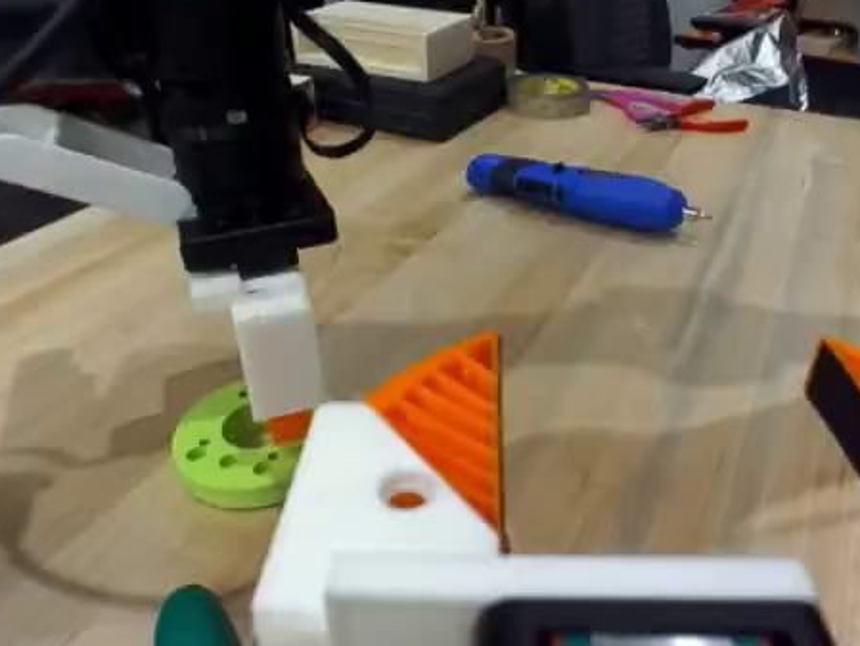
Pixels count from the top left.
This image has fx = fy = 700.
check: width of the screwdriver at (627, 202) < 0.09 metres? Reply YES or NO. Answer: YES.
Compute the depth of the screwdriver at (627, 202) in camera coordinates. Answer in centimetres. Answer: 58.8 centimetres.
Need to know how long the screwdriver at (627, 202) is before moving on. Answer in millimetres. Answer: 224 millimetres.
